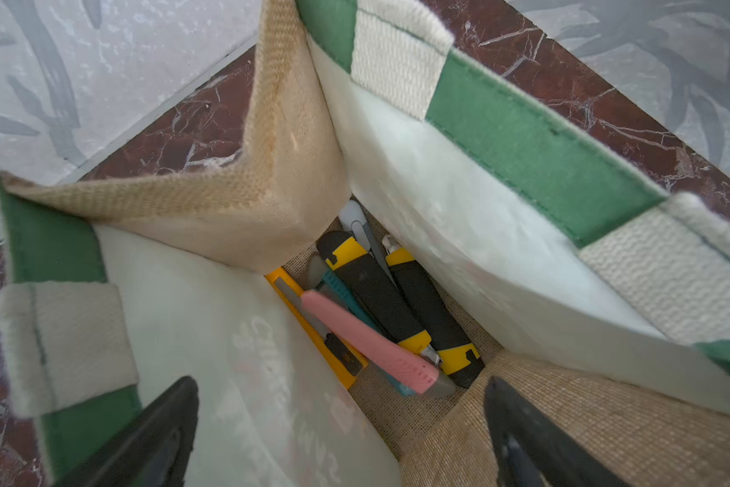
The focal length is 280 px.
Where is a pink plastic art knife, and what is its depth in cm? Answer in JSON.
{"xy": [406, 366], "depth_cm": 25.8}
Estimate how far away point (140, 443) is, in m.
0.069
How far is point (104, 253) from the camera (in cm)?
11.3
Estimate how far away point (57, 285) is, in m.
0.091
